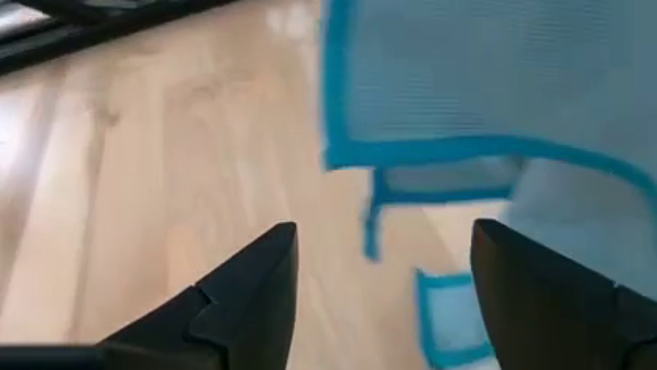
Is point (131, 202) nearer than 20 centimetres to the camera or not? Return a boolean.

False

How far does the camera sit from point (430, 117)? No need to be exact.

10 centimetres

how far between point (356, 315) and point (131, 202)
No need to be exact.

17 centimetres

